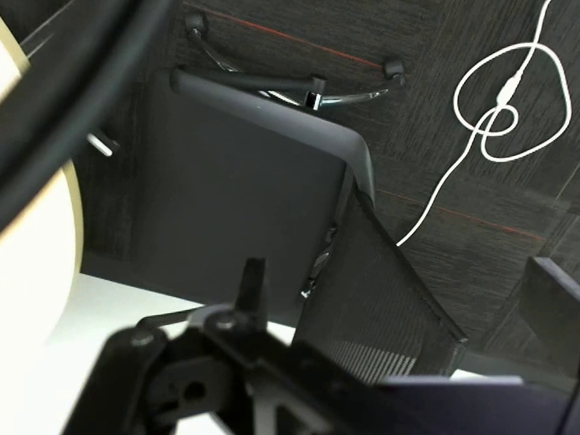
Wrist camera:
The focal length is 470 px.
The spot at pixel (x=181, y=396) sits 113 mm from the camera.
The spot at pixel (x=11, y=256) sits 682 mm from the camera.
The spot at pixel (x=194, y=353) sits 112 mm from the camera.
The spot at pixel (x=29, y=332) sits 753 mm from the camera.
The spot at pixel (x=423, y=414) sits 85 mm from the camera.
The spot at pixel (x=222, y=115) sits 846 mm from the camera.
